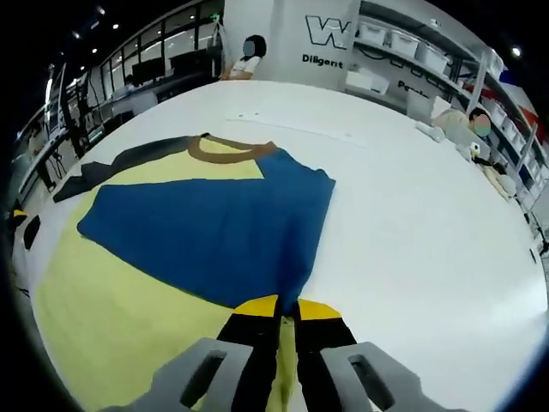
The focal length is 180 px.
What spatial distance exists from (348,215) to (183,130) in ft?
1.114

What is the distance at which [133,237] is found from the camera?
0.429 feet

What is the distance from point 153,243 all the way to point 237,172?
12.1 cm

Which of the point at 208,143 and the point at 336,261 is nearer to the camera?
the point at 336,261

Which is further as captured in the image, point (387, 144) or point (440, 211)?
point (387, 144)

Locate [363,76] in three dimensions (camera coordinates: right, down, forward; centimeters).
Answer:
(79.2, -138.5, 129.6)

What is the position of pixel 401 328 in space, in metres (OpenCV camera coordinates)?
(0.096, 0.093, 0.104)

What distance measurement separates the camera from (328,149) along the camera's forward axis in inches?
10.40

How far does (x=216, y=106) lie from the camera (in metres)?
0.400

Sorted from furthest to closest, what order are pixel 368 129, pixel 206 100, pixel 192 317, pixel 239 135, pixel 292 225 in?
pixel 206 100 > pixel 368 129 > pixel 239 135 > pixel 292 225 > pixel 192 317

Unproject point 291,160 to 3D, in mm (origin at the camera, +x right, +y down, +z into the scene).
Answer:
(9, -69, 219)

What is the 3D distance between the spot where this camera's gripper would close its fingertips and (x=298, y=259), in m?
0.023

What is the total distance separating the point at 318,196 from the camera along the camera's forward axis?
175 mm

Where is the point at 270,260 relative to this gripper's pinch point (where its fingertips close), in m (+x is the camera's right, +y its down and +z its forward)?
(-0.021, -0.022, 0.002)

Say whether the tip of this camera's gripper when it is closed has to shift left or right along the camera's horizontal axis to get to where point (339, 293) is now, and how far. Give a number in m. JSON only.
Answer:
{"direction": "right", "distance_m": 0.031}

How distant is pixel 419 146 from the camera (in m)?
0.372

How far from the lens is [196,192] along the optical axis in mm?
170

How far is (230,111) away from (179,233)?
1.146 feet

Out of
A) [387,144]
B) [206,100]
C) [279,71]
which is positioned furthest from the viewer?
[279,71]

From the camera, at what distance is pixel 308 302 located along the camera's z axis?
0.316ft

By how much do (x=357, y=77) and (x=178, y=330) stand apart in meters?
2.047

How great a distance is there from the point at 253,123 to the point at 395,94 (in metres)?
2.440

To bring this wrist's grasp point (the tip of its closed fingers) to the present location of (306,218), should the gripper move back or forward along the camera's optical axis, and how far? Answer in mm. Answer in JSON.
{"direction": "forward", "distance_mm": 27}

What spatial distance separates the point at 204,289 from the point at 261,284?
4.2 cm

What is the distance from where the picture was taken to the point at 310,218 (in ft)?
0.509

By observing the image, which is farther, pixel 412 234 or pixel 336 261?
pixel 412 234

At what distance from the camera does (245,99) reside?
440 millimetres
